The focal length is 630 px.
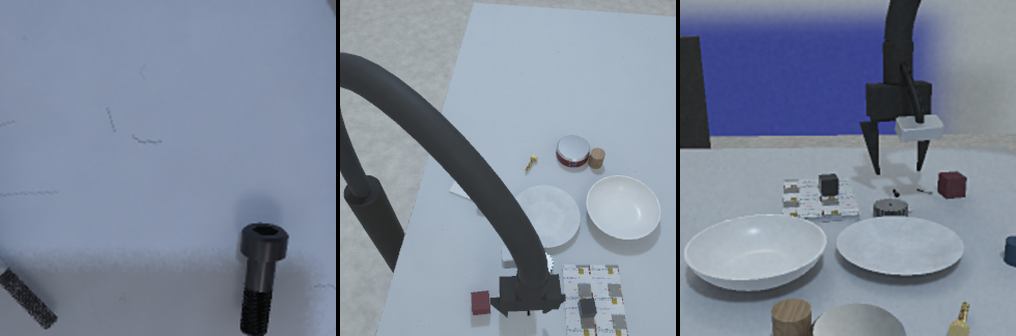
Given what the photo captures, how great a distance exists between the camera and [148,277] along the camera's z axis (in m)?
0.133

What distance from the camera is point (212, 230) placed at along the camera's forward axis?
0.129 meters

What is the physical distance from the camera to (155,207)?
0.128 metres

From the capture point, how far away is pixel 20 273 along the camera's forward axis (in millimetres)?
133

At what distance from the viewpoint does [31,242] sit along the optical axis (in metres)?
0.131

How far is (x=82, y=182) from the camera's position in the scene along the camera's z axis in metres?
0.127

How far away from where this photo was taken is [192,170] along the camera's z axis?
0.412 feet

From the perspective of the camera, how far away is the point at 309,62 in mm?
119
